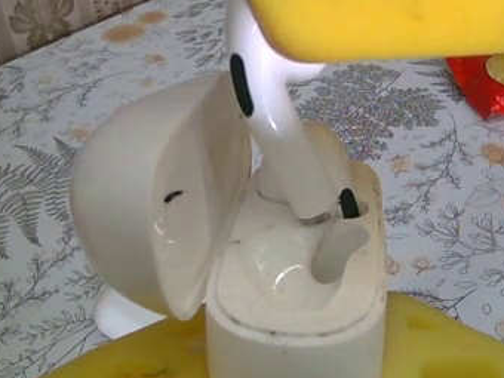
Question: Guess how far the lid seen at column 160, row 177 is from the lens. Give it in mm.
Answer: 62 mm

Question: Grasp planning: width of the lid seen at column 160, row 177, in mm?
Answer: 22 mm

